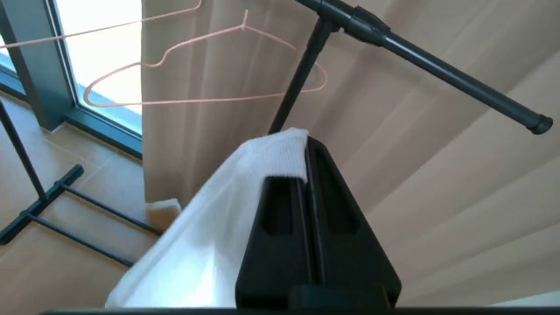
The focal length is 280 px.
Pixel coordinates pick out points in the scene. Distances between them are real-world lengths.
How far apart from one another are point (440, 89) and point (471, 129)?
0.11m

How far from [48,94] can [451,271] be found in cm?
172.0

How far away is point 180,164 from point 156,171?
0.10m

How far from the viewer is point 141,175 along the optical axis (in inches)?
53.77

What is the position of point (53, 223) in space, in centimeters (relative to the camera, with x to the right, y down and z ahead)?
(-89.1, 25.4, 111.3)

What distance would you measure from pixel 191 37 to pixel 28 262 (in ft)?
3.33

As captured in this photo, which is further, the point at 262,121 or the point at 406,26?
the point at 262,121

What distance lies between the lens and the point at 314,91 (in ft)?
2.18

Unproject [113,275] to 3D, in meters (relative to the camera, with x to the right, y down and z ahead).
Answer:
(-0.644, 0.449, 1.096)

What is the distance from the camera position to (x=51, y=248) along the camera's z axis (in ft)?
3.50

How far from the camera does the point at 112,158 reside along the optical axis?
1348mm

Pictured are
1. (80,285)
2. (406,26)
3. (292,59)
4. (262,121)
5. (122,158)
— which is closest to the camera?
(406,26)

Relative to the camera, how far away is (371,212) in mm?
875

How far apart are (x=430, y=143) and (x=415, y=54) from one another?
394 millimetres

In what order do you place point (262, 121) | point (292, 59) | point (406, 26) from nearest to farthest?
point (406, 26)
point (292, 59)
point (262, 121)

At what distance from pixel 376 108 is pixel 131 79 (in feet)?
3.49

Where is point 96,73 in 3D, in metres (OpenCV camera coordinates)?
(-0.833, -0.393, 1.286)

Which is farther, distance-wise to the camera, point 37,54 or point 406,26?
point 37,54

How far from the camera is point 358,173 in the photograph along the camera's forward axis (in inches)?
31.28

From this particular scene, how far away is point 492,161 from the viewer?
0.62 meters

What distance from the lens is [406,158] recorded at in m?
0.71

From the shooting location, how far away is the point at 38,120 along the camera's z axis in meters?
1.29

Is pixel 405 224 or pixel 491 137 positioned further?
pixel 405 224
